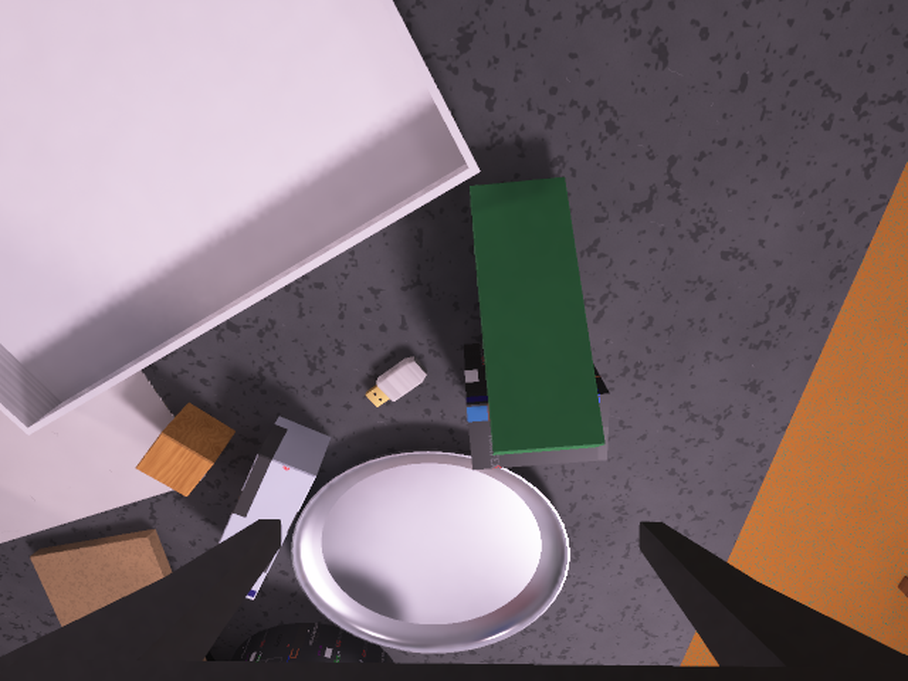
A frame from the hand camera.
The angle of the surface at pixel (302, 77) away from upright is 90 degrees.
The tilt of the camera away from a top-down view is 25 degrees.
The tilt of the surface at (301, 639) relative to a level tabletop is 87 degrees.
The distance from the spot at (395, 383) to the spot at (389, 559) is 16.4 centimetres.
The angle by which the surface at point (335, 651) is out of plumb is 2 degrees.
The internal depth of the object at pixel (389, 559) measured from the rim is 1.2 centimetres.
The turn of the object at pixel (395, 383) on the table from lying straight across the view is 38 degrees.
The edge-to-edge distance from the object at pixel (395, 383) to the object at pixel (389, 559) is 3.4 centimetres.
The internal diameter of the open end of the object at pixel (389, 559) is 20.8 centimetres.
